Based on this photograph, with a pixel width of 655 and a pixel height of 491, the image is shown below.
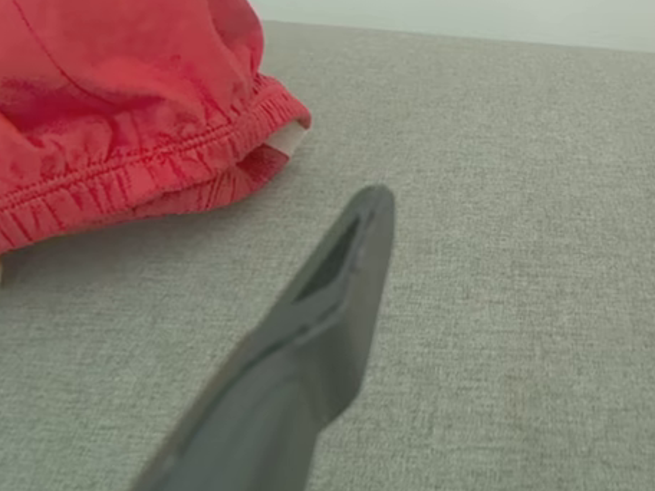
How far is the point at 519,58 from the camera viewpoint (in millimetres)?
427

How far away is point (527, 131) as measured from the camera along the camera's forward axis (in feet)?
1.117

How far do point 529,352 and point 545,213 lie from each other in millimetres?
75

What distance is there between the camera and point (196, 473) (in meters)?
0.072

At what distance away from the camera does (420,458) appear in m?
0.216

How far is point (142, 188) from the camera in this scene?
256mm

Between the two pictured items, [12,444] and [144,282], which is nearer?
[12,444]

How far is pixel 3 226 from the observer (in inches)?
9.84

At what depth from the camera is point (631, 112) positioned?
0.351 m

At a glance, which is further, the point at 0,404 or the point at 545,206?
the point at 545,206

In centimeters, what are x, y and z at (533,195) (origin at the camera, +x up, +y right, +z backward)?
(2.1, 8.9, -29.6)

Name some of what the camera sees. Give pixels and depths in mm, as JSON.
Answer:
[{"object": "gathered elastic waistband", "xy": [109, 191], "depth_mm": 254}]

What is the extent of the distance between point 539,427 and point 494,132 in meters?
0.172

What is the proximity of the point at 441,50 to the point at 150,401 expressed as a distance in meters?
0.287

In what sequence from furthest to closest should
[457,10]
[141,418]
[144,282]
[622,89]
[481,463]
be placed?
[457,10], [622,89], [144,282], [141,418], [481,463]

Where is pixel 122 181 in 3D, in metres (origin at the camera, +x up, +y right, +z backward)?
(0.022, -0.065, -0.255)

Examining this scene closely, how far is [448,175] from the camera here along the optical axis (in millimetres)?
314

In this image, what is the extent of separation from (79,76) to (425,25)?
47.0cm
